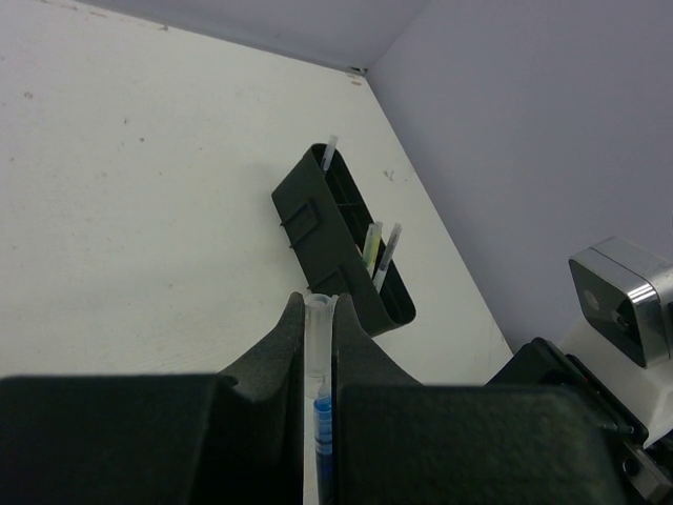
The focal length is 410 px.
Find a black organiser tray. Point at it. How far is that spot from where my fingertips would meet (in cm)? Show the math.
Where the fingertips would meet: at (320, 323), depth ~ 14.8 cm
Black organiser tray: at (326, 218), depth ~ 48.4 cm
Ahead = object depth - fingertip depth = 48.4 - 14.8 = 33.6 cm
Right of the fingertips ~ -1.1 cm
Down from the fingertips ~ -6.8 cm
Distance = sqrt(ahead**2 + right**2 + down**2) = sqrt(33.6**2 + (-1.1)**2 + (-6.8)**2) = 34.3 cm
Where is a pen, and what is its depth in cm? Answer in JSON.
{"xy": [380, 278], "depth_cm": 48.5}
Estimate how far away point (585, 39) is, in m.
0.65
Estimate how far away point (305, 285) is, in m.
0.52
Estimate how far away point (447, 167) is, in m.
0.84
